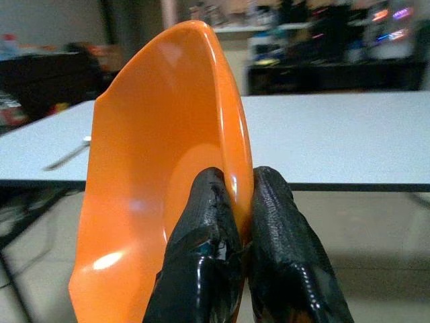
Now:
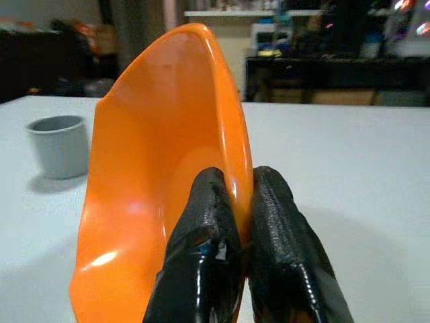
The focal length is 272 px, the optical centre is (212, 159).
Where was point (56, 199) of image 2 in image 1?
hidden
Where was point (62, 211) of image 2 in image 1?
hidden
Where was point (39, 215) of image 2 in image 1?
hidden
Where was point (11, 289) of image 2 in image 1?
hidden
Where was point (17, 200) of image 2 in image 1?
hidden
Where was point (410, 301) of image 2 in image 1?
[372, 171]
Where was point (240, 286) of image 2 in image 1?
on the gripper
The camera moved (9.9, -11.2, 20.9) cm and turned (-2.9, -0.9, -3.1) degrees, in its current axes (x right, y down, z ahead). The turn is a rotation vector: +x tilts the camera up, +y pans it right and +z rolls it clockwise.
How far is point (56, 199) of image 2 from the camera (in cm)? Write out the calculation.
Match in image 1: hidden, so can't triangulate
Depth: about 38.3 cm
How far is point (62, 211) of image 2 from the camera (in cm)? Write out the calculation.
Match in image 1: hidden, so can't triangulate
Depth: about 35.9 cm
